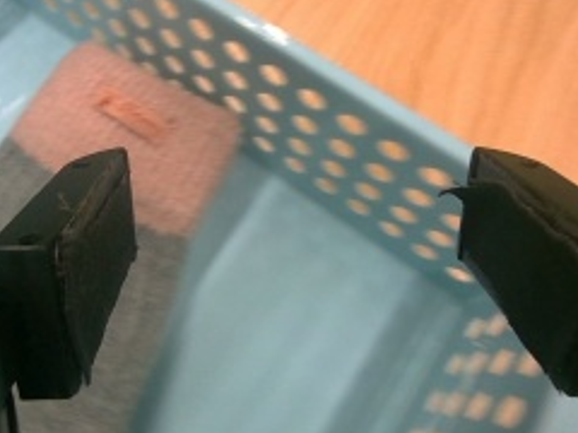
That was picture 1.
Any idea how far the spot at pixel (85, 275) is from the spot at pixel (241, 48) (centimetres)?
It's about 11.0 centimetres.
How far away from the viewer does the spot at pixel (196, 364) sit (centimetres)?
20.3 centimetres, roughly.
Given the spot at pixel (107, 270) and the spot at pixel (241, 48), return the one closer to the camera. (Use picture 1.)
I'd say the spot at pixel (107, 270).
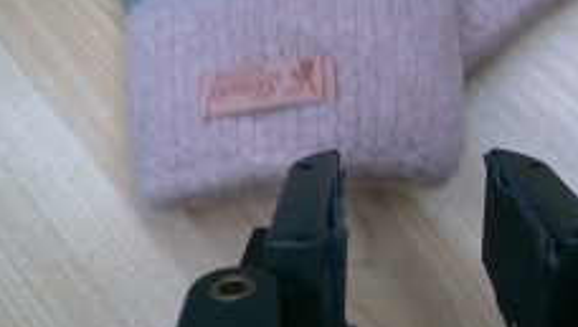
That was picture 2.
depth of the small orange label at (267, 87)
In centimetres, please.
Estimated at 13.3 centimetres.
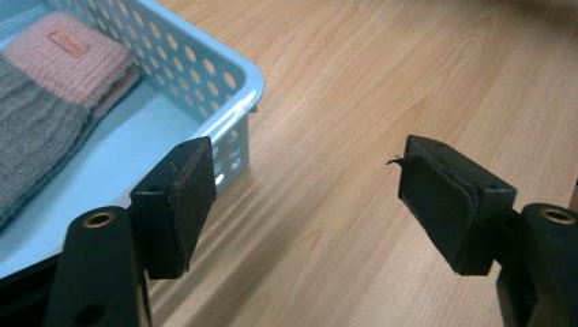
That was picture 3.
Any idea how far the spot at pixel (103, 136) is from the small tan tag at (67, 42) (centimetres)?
roughly 6.8 centimetres
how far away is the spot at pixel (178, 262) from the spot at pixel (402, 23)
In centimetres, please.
Approximately 31.5 centimetres.
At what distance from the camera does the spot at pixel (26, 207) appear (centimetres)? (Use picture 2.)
Estimated at 15.1 centimetres.
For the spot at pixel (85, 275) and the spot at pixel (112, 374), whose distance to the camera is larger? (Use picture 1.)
The spot at pixel (112, 374) is deeper.
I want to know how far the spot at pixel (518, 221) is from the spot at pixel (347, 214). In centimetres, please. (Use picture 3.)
Estimated: 12.6 centimetres.
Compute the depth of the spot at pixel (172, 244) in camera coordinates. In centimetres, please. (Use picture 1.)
Roughly 19.3 centimetres from the viewpoint.
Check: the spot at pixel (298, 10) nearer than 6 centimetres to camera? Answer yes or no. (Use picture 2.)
no
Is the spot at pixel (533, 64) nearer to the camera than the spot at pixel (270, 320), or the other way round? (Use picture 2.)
The closer one is the spot at pixel (270, 320).
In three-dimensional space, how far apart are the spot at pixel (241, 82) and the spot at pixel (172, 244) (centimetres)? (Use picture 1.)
6.5 centimetres or so.
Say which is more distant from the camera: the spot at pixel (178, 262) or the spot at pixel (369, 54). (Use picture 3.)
The spot at pixel (369, 54) is further away.
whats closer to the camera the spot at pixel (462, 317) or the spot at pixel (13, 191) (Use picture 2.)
The spot at pixel (462, 317) sits closer.
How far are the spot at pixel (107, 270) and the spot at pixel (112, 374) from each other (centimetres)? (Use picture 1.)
It's about 11.0 centimetres.
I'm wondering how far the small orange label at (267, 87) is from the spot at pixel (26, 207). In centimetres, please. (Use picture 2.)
About 7.1 centimetres apart.
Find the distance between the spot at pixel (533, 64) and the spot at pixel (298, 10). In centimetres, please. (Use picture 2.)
About 6.5 centimetres apart.
